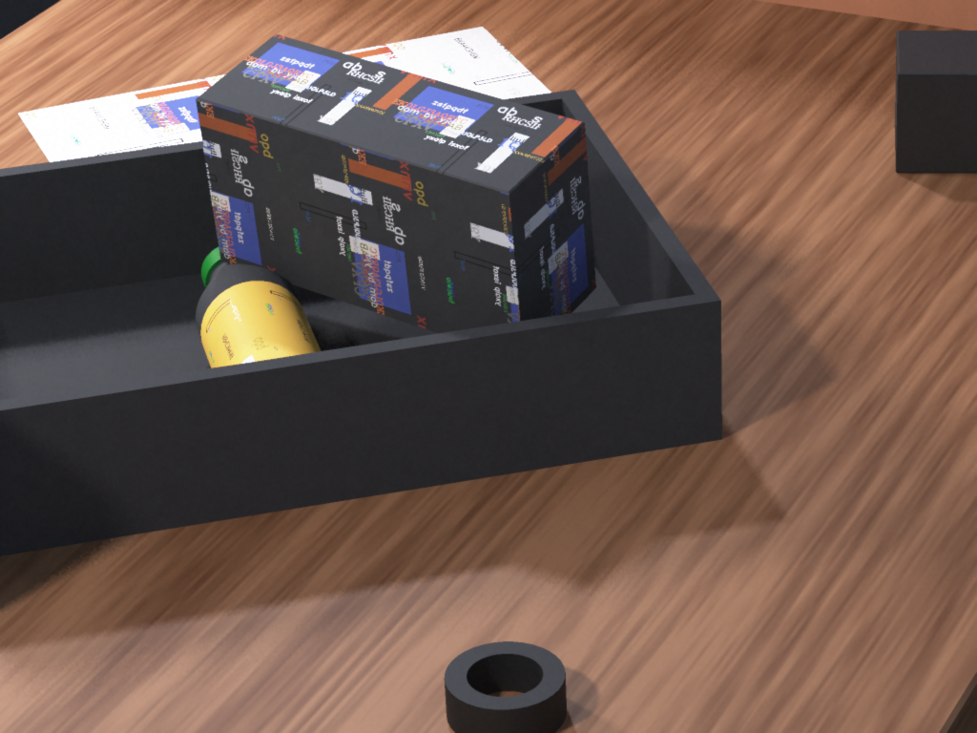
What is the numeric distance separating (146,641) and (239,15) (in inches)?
28.36

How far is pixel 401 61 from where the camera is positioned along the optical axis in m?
1.952

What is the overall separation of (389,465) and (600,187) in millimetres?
236

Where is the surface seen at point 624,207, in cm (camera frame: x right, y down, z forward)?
(6.8, -8.0, 160.8)

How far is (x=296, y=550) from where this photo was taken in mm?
1457

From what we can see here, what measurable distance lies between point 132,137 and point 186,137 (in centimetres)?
3.2

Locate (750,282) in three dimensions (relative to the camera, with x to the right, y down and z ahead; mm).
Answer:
(137, -44, 1673)

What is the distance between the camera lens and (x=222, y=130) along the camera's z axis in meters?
1.565

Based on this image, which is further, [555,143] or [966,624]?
[555,143]

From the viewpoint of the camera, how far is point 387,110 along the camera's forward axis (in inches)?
60.65

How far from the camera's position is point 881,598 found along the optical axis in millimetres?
1401

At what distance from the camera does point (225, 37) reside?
1.997 metres

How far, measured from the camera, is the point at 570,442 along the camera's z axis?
1509mm

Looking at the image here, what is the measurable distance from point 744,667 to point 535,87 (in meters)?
0.629

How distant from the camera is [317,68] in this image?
157.6cm

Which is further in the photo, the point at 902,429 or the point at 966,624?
the point at 902,429

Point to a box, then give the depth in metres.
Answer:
(397,189), 1.518 metres

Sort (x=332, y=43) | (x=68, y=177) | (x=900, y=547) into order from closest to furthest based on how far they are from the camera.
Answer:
(x=900, y=547) < (x=68, y=177) < (x=332, y=43)
